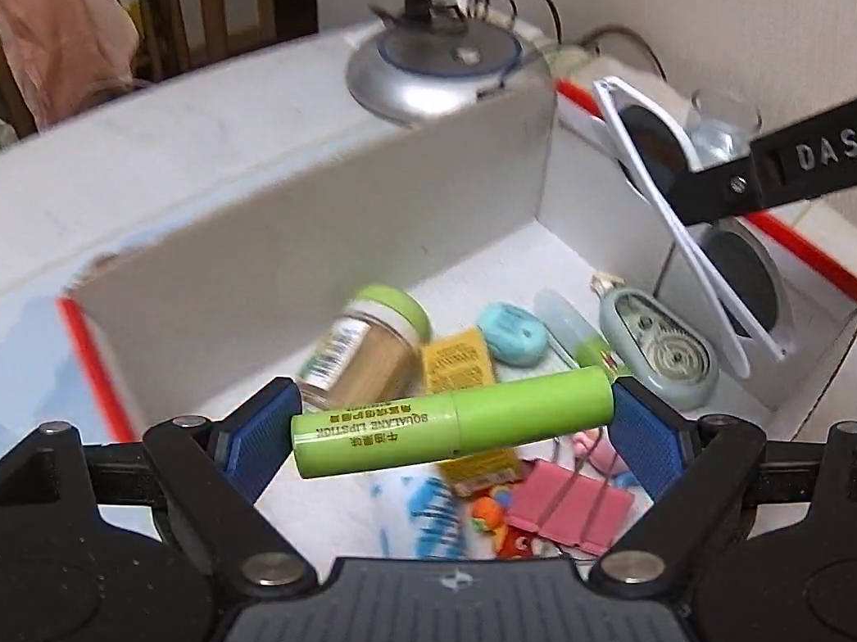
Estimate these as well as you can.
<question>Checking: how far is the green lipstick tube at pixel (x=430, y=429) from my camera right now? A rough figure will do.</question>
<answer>Approximately 5 in.</answer>
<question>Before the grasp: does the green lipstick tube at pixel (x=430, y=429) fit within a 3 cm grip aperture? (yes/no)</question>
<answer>Yes.</answer>
